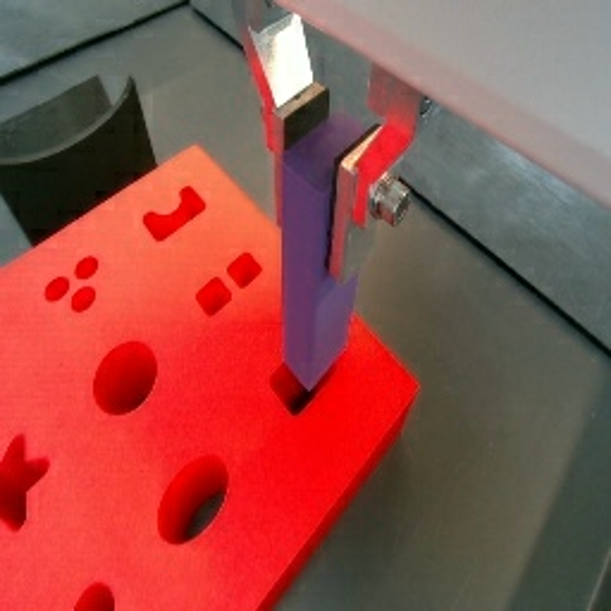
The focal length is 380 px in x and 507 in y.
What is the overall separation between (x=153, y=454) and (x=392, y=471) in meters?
0.144

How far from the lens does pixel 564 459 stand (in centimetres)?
24.2

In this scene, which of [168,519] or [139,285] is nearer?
[168,519]

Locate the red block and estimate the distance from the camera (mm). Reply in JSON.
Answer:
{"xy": [170, 409], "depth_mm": 202}

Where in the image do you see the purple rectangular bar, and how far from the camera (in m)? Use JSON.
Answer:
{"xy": [316, 266], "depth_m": 0.140}

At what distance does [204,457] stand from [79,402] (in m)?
0.074

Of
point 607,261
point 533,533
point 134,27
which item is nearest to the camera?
point 533,533

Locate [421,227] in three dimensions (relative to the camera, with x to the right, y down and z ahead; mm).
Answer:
(110, -54, 336)

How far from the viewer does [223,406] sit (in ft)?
0.667

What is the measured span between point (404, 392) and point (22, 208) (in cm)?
30.4

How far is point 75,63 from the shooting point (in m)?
0.466

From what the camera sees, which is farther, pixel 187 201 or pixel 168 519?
pixel 187 201

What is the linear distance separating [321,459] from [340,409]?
0.078 ft

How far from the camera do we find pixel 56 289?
243 millimetres

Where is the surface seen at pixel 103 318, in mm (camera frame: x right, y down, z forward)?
(-119, 5, 228)

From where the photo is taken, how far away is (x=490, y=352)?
10.96 inches

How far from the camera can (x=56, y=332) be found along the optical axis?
0.223 m

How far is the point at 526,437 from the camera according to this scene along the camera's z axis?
249mm

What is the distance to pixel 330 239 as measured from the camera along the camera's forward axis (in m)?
0.133
